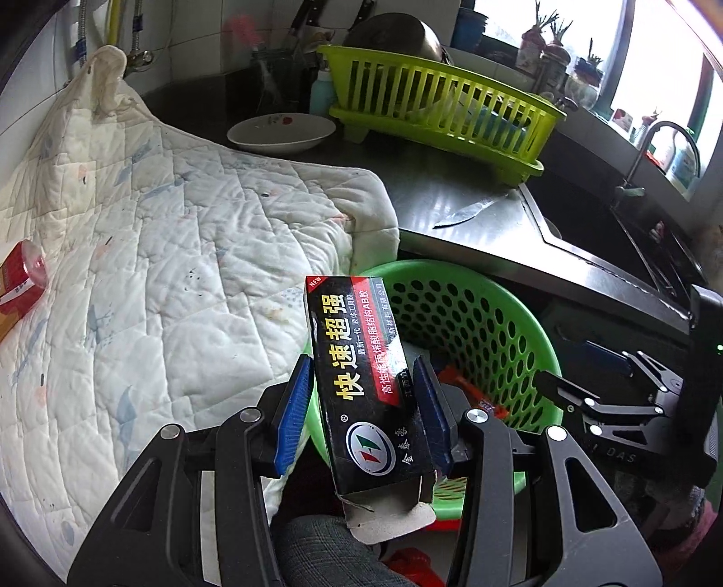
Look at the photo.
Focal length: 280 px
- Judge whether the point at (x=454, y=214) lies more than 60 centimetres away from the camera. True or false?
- False.
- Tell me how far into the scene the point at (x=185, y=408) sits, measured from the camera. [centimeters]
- Its depth is about 14.5 centimetres.
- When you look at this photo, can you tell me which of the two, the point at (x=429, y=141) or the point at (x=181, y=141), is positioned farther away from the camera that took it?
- The point at (x=429, y=141) is farther.
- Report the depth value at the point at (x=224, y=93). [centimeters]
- Approximately 43.2 centimetres.
